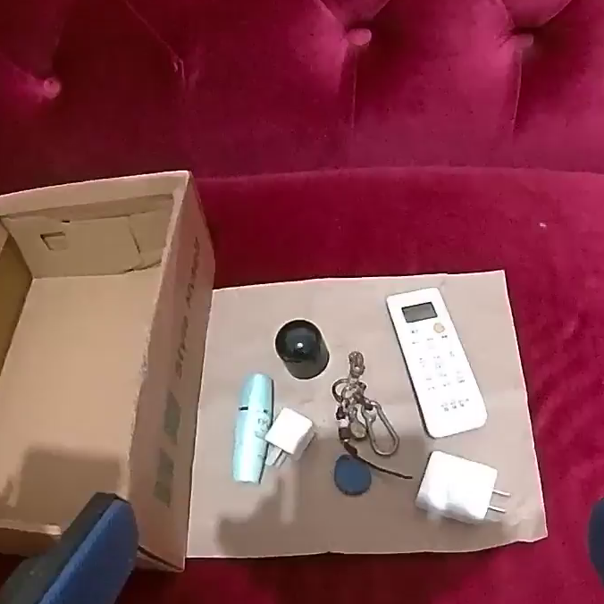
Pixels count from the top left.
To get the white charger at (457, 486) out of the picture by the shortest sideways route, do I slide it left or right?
Right
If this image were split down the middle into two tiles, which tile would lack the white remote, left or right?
Left
